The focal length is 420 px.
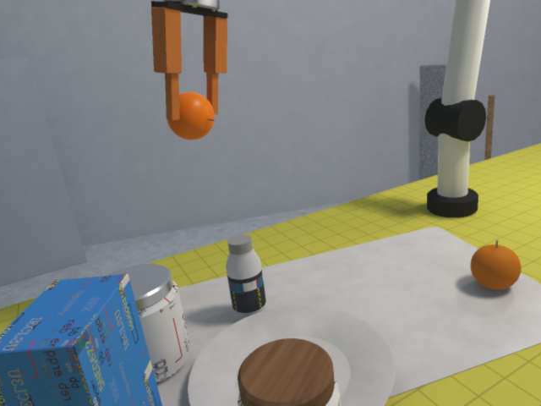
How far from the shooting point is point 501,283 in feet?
1.671

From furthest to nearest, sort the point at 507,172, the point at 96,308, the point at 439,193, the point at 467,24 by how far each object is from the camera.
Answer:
the point at 507,172 > the point at 439,193 > the point at 467,24 > the point at 96,308

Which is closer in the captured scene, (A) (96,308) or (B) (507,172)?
(A) (96,308)

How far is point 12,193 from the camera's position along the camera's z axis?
2493 millimetres

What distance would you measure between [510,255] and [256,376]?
0.411 m

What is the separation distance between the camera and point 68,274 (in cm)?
262.6

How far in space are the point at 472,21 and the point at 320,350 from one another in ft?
2.139

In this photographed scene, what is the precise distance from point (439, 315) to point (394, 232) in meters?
0.254

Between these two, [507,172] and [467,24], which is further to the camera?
[507,172]

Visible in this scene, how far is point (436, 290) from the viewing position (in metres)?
0.549

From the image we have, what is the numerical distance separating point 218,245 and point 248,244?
272 millimetres

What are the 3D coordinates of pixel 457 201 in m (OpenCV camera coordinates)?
(0.345, -0.002, 0.751)

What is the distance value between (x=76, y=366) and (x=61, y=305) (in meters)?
0.062

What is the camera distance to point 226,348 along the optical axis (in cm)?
47.6

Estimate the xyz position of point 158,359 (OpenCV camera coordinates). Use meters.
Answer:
(-0.115, 0.161, 0.444)

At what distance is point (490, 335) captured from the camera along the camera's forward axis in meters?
0.453

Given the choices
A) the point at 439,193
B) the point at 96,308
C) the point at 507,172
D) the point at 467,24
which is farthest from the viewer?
the point at 507,172

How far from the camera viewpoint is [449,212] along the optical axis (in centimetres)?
76.1

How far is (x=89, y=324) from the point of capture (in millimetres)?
300

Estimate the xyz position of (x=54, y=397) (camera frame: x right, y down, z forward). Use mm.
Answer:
(-144, 130, 293)

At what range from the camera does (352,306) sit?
0.540 m

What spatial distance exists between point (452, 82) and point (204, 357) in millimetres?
596
